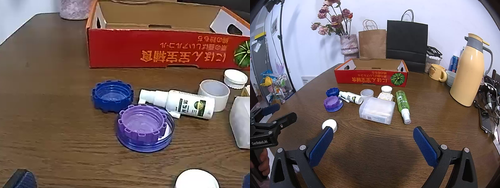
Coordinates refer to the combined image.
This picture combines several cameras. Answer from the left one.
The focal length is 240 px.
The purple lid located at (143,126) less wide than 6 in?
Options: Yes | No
Yes
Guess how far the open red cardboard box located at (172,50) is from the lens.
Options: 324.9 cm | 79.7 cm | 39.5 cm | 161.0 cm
39.5 cm
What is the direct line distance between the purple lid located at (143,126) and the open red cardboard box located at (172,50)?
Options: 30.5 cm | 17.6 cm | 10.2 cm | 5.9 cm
17.6 cm
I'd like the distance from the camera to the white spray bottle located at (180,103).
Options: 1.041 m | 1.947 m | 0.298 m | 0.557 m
0.298 m
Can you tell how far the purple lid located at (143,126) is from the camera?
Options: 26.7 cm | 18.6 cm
26.7 cm
